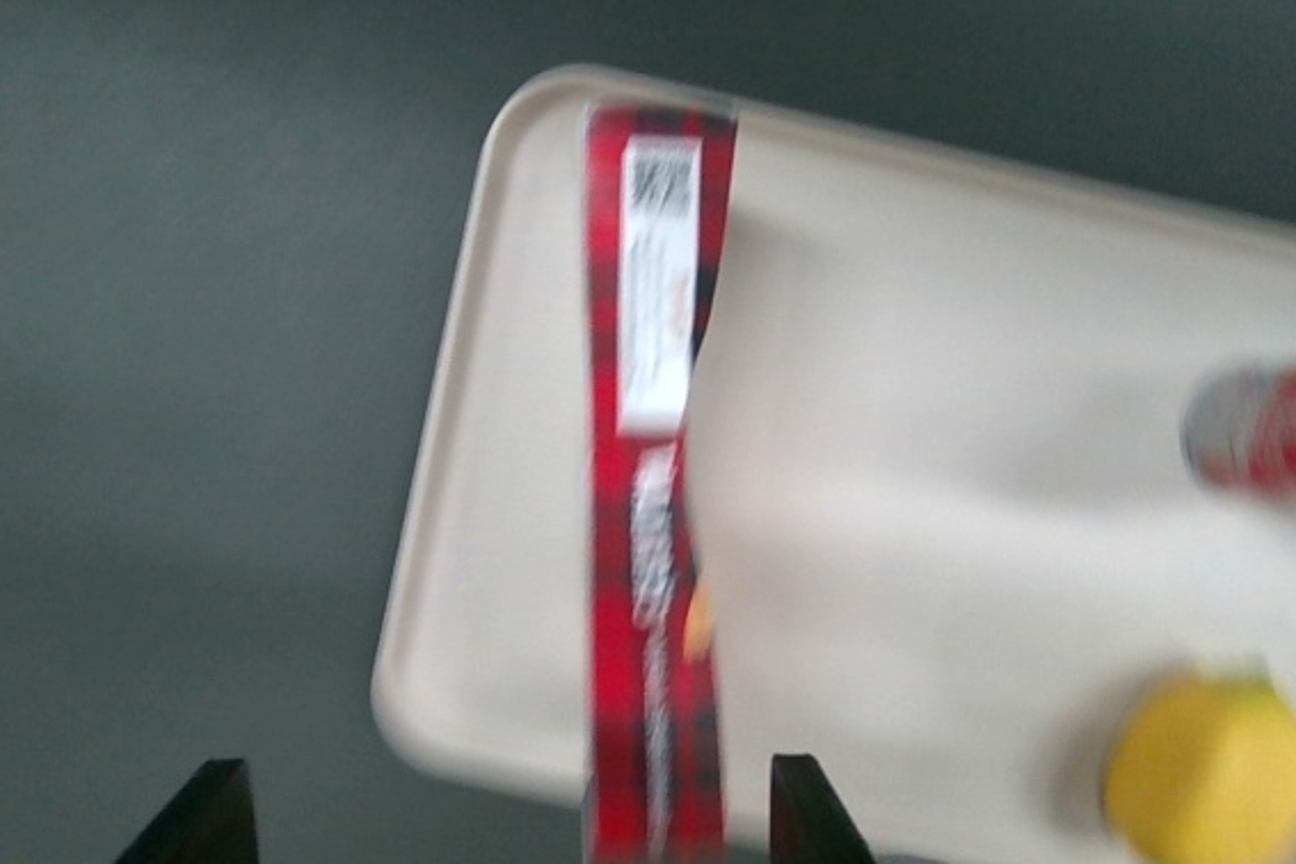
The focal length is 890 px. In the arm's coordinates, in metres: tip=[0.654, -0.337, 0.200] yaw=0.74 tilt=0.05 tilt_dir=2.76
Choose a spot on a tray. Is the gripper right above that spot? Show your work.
Tray: pixel (522, 536)
Where the gripper would land: (547, 553)
Error right in the image ≈ -0.010 m
Error up in the image ≈ 0.007 m
Image right, in the arm's axes = (cos(yaw), sin(yaw)) = (cos(0.74), sin(0.74)) = (0.738, 0.674)
Image up, in the arm's axes = (-sin(yaw), cos(yaw)) = (-0.674, 0.738)
Move = error right * image right + error up * image up = -0.010 * (0.738, 0.674) + 0.007 * (-0.674, 0.738) = (-0.012, -0.002) m
New position = tip + move = (0.654, -0.337) + (-0.012, -0.002) = (0.642, -0.339) m
Length of the move = sqrt((-0.012)^2 + (-0.002)^2) = 0.012 m
Lined up (within 0.02 m)? 0.012 < 0.02, so yes
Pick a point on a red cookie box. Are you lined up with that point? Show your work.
Red cookie box: pixel (650, 492)
Where the gripper would land: (547, 553)
Error right in the image ≈ 0.035 m
Error up in the image ≈ 0.034 m
Image right, in the arm's axes = (cos(yaw), sin(yaw)) = (cos(0.74), sin(0.74)) = (0.738, 0.674)
Image up, in the arm's axes = (-sin(yaw), cos(yaw)) = (-0.674, 0.738)
Move = error right * image right + error up * image up = 0.035 * (0.738, 0.674) + 0.034 * (-0.674, 0.738) = (0.003, 0.049) m
New position = tip + move = (0.654, -0.337) + (0.003, 0.049) = (0.657, -0.288) m
Length of the move = sqrt(0.003^2 + 0.049^2) = 0.049 m
Lined up (within 0.02 m)? 0.049 >= 0.02, so no
